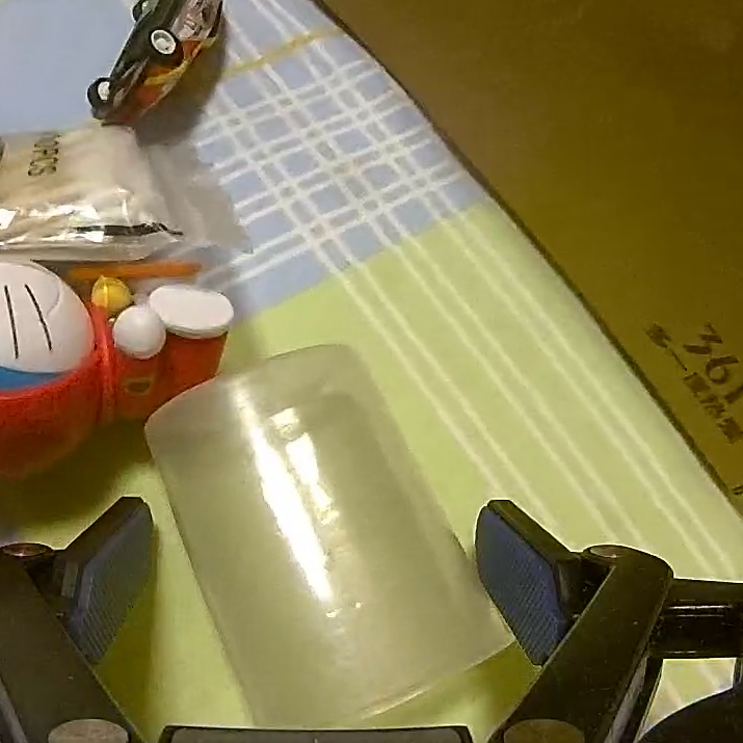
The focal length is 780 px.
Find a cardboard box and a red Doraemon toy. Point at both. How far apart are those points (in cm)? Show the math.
Cardboard box: at (730, 16), depth ≈ 11.9 cm
Red Doraemon toy: at (7, 363), depth ≈ 13.2 cm
Difference in the image plane ≈ 14.5 cm
Depth difference = 13.2 − 11.9 = 1.3 cm
Total distance = √(difference in the image plane² + depth difference²) = √(14.5² + 1.3²) = 14.6 cm
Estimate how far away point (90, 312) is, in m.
0.148
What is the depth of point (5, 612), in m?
0.079
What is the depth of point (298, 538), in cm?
13.7
